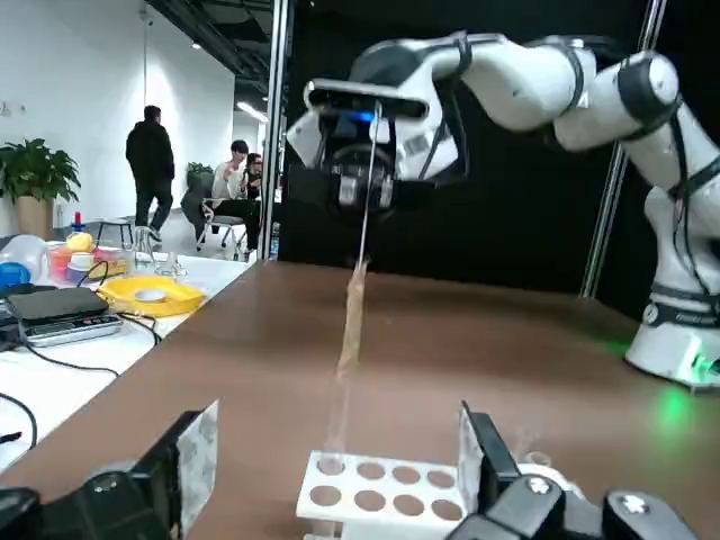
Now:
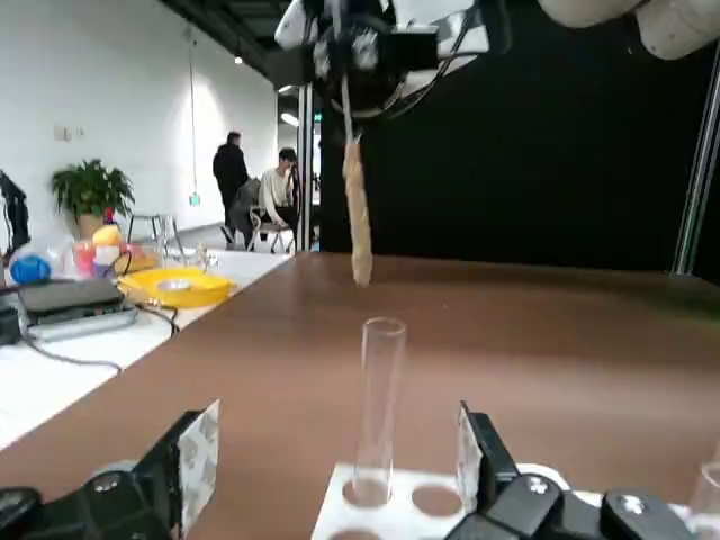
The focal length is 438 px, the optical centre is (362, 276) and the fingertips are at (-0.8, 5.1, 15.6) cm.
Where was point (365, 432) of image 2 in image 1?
[330, 434]
